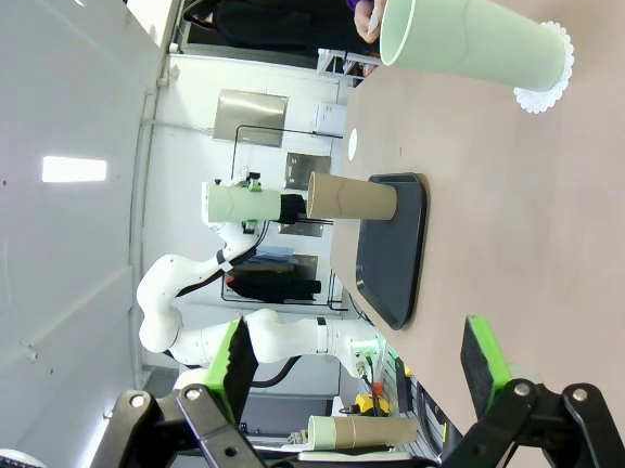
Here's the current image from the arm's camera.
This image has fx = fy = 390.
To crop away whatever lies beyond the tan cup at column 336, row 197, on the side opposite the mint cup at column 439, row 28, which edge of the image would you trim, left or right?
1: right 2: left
2
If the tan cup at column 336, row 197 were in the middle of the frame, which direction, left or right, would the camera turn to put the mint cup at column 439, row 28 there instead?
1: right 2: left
1
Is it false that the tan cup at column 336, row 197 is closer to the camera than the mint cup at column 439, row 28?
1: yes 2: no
1
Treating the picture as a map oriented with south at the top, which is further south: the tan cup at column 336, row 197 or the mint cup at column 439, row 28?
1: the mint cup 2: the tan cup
1
